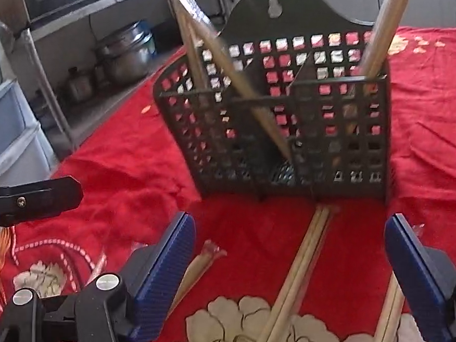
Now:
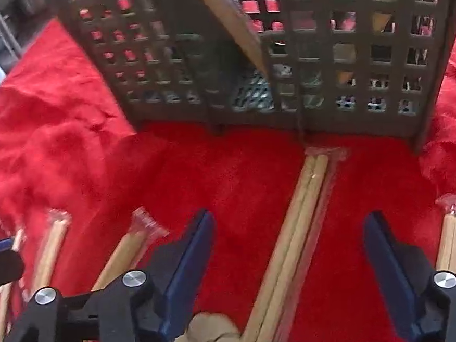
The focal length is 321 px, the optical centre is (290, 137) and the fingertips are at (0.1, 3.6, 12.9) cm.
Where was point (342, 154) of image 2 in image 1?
[337, 208]
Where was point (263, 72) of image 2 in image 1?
[289, 160]
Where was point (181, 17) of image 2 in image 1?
[243, 127]
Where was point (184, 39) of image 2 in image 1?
[243, 139]
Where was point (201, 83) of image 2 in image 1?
[252, 166]
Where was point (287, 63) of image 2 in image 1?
[303, 154]
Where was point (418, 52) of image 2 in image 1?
[374, 143]
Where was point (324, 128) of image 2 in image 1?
[327, 194]
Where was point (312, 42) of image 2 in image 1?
[316, 142]
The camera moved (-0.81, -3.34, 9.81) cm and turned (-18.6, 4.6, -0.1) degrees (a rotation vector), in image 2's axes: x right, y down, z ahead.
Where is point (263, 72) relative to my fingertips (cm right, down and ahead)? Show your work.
In image 1: (289, 160)
Lens distortion: too large to triangulate
Depth by eye ≈ 14.1 cm
Right of the camera = (x − centre x) × depth / focal length = (263 − 290) × 14.1 / 321 = -1.2 cm
Down from the camera = (y − centre y) × depth / focal length = (72 − 137) × 14.1 / 321 = -2.9 cm
Offset = (right, down, depth) − fingertips = (-1.2, -2.9, 14.1) − (0.1, 3.6, 12.9) = (-1.3, -6.5, 1.2) cm
Between the fingers? no
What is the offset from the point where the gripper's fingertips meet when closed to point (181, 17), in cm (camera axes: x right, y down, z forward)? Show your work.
In image 1: (243, 127)
Lens distortion: too large to triangulate
Depth by eye ≈ 11.8 cm
Right of the camera ≈ -4.4 cm
Down from the camera ≈ -4.8 cm
Offset = (right, down, depth) − fingertips = (-4.4, -4.8, 11.8) − (0.1, 3.6, 12.9) = (-4.5, -8.4, -1.1) cm
Between the fingers? no
